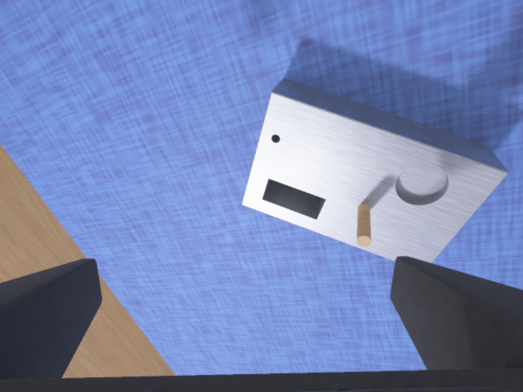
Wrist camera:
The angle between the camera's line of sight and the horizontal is 54 degrees.
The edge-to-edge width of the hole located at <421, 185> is 2 cm.
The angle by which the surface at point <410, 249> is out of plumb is 90 degrees.
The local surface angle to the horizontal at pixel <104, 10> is 0 degrees.
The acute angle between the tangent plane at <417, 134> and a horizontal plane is 90 degrees.
